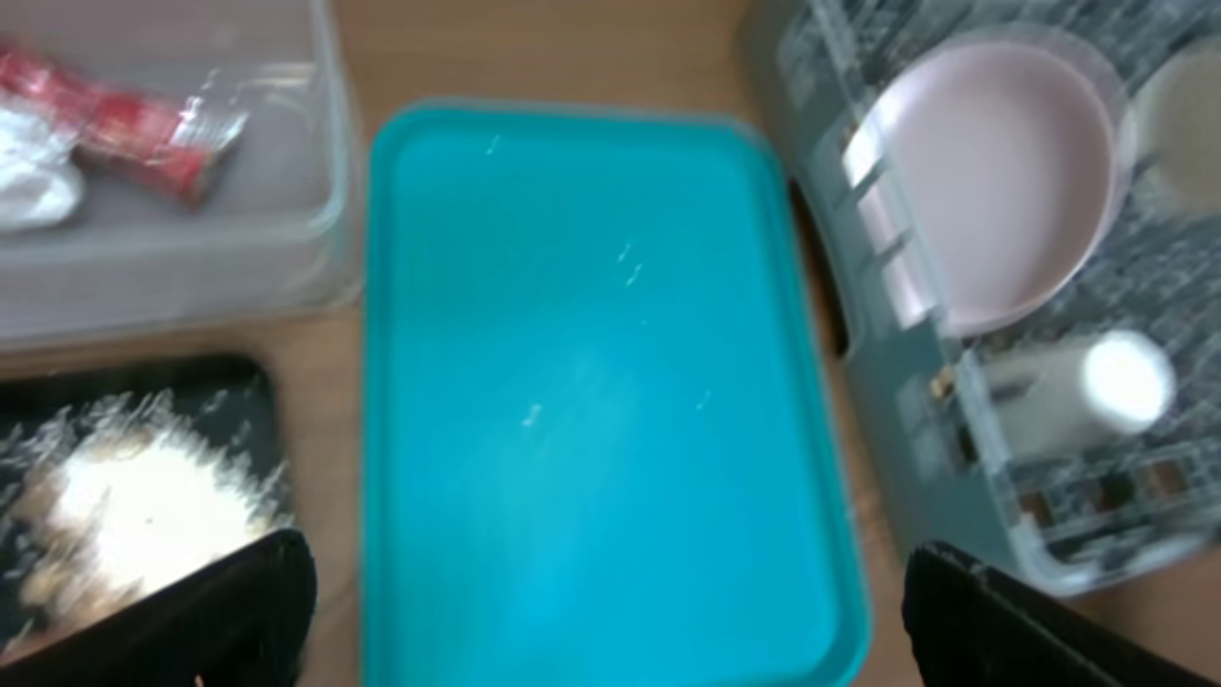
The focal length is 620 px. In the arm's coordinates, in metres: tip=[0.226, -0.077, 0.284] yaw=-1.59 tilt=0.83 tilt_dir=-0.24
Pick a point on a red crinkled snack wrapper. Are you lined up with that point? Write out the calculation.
Red crinkled snack wrapper: pixel (159, 140)
Where the gripper would land, going straight down: (489, 566)
Gap right in the picture: about -0.223 m
Gap up in the picture: about 0.245 m
Picture right, in the arm's axes = (cos(yaw), sin(yaw)) = (cos(-1.59), sin(-1.59)) = (-0.019, -1.000)
Picture up, in the arm's axes = (-sin(yaw), cos(yaw)) = (1.000, -0.019)
Move = gap right * picture right + gap up * picture up = -0.223 * (-0.019, -1.000) + 0.245 * (1.000, -0.019) = (0.249, 0.218) m
New position = tip + move = (0.226, -0.077) + (0.249, 0.218) = (0.475, 0.141) m
Distance to move = sqrt(0.249^2 + 0.218^2) = 0.331 m
Lined up (within 0.02 m)? 0.331 >= 0.02, so no
